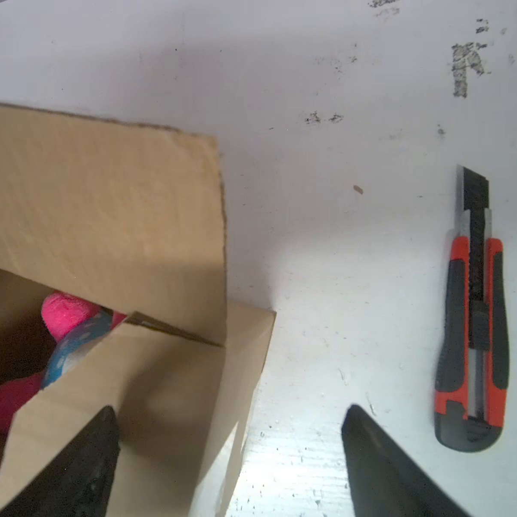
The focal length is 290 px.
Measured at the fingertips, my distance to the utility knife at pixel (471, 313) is 0.206 meters.
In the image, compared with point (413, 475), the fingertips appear higher.
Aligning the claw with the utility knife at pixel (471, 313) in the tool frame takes 0.173 meters to the right and 0.041 meters down.
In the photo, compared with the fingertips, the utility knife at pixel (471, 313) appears higher.
